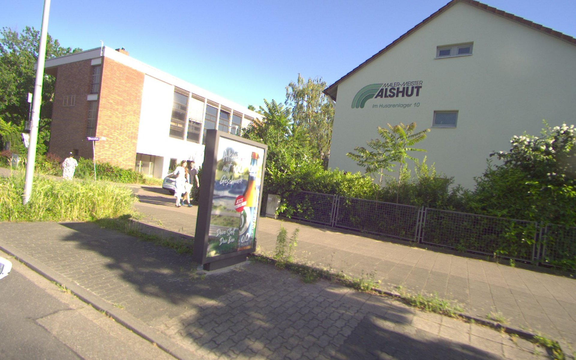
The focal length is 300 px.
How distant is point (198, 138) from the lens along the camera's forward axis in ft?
109

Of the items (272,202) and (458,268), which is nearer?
(458,268)

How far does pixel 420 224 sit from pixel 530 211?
2.39 meters

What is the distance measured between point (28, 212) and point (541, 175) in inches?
449

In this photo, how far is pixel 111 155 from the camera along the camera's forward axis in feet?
83.0

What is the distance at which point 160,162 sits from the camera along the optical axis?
3009 centimetres

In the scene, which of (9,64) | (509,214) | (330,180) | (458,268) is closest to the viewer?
(458,268)

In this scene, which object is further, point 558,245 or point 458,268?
point 558,245

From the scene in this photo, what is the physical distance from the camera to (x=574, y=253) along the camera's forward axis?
645 centimetres

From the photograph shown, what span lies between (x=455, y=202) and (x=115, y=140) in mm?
26487

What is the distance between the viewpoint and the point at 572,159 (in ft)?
21.7

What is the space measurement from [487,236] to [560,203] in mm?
1592

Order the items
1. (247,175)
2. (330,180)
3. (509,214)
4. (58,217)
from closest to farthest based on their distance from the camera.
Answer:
(247,175)
(58,217)
(509,214)
(330,180)

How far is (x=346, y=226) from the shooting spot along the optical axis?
356 inches

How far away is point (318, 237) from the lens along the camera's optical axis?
768 centimetres

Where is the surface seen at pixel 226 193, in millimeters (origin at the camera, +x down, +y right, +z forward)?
(72, -953, 4473)

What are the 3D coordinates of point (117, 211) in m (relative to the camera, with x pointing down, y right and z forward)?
(0.55, -4.23, 7.30)

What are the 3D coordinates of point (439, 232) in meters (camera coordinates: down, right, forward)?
(1.15, 3.99, 7.85)

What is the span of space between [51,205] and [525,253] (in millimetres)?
10835

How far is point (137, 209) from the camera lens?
8865mm

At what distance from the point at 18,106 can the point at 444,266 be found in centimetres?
4244

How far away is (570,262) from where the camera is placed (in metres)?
6.32

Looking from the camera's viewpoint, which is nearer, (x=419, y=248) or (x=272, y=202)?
(x=419, y=248)
